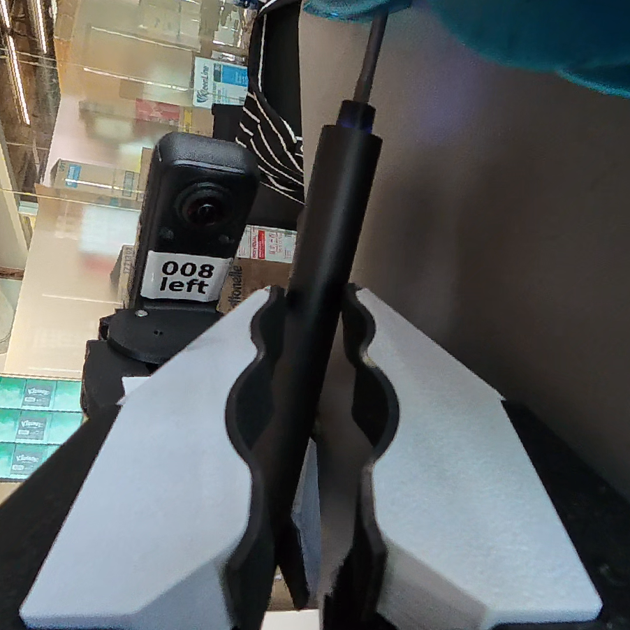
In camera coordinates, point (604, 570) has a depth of 6.7 centimeters.
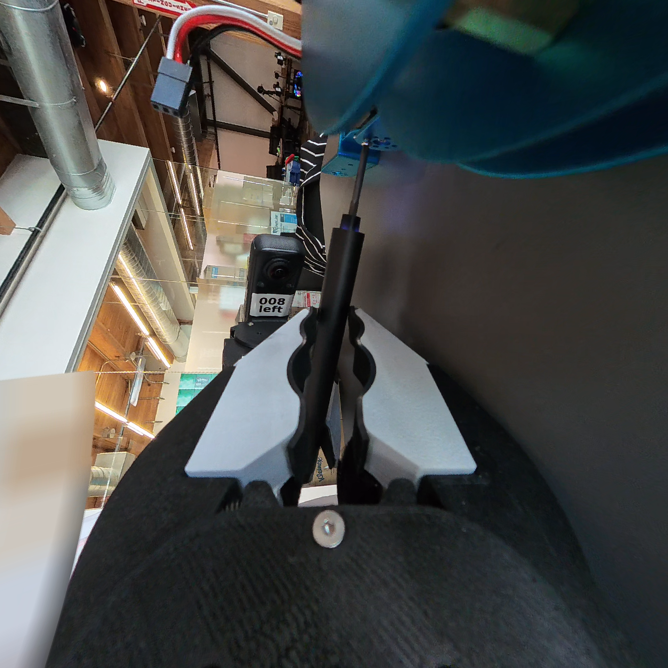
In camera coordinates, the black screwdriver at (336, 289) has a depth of 13.2 centimeters.
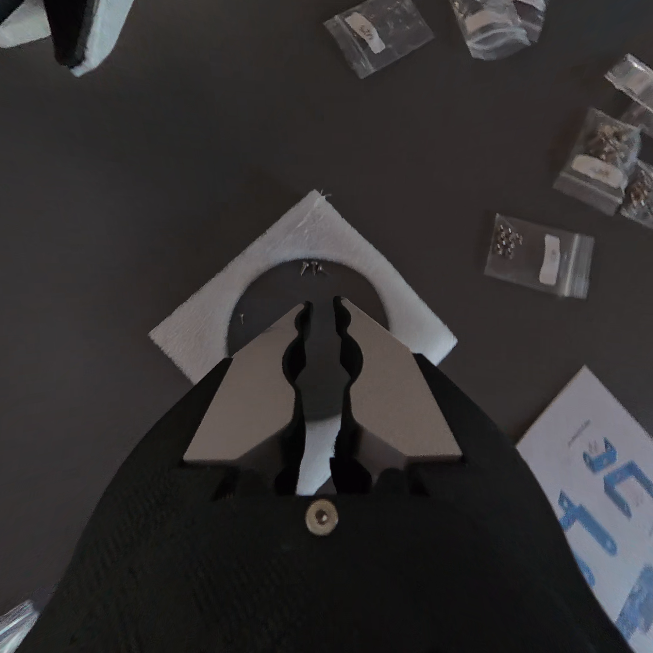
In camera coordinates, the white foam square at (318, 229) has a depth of 15.0 centimeters.
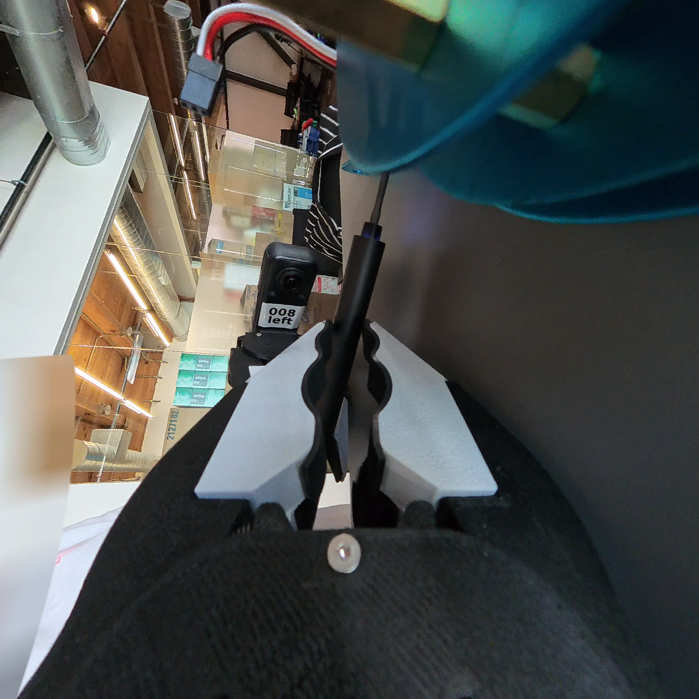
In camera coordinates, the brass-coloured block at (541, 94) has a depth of 4.2 centimeters.
